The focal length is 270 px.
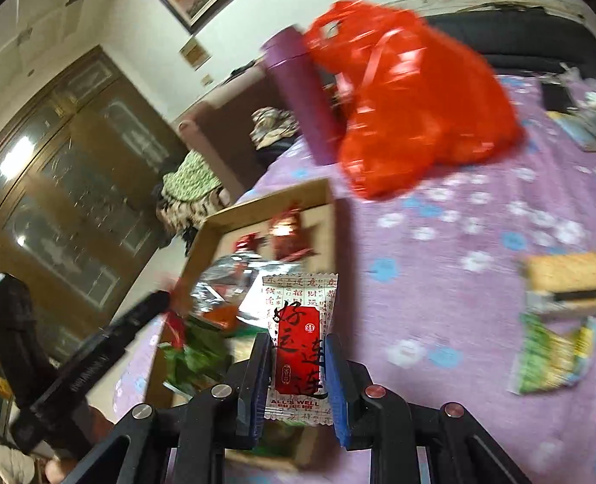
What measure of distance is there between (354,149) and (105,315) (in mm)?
3282

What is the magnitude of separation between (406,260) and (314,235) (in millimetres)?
116

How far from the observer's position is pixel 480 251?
0.192m

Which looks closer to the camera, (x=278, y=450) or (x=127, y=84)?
(x=278, y=450)

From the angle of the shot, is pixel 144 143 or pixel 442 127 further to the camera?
pixel 144 143

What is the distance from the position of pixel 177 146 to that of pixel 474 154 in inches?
136.64

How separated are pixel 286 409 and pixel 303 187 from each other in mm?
267

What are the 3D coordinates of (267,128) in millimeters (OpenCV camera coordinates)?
(-162, -612, 1318)

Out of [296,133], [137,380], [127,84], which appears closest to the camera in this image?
[137,380]

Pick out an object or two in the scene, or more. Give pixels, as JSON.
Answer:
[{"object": "green packet", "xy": [552, 358]}]

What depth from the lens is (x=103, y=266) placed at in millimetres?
2410

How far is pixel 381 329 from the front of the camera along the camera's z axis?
7.80 inches

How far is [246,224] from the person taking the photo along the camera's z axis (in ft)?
1.269

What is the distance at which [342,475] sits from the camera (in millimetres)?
128

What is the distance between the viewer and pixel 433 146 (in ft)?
0.812

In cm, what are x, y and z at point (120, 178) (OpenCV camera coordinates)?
(-204.0, -79.9, 250.4)

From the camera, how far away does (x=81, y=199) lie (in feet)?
7.079

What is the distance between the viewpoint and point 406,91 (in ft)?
0.731
